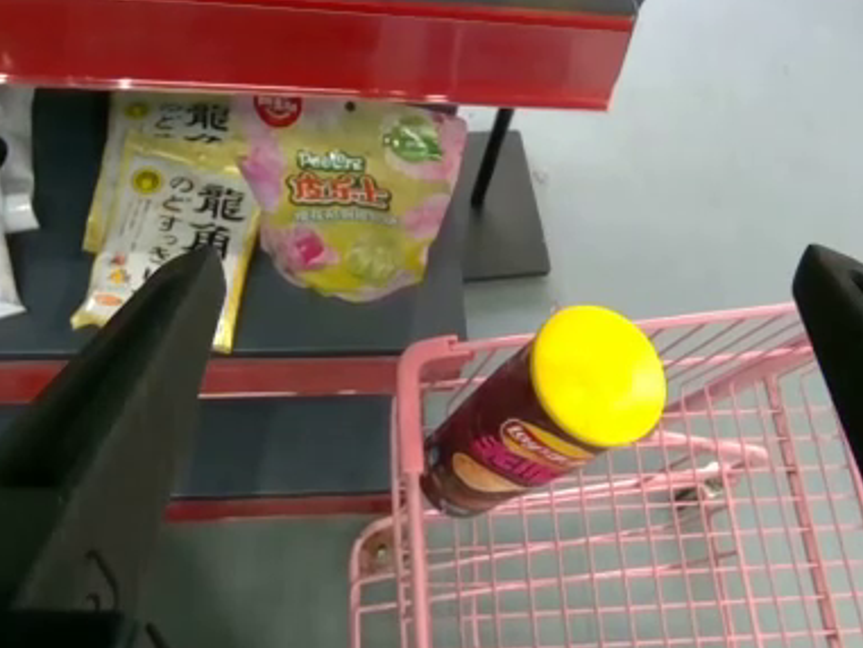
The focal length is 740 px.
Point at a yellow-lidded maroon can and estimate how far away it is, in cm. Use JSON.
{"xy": [569, 402], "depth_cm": 31.9}
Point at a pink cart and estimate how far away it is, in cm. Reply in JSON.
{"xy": [689, 567], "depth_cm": 111.1}
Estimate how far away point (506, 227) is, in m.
1.31
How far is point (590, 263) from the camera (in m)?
1.35
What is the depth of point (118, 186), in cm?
64.6
